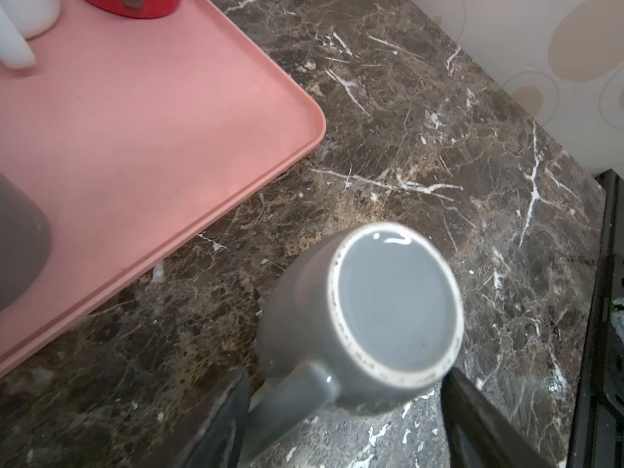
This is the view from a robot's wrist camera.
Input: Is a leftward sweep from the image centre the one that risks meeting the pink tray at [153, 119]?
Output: yes
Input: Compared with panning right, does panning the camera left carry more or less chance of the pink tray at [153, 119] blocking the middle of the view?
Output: more
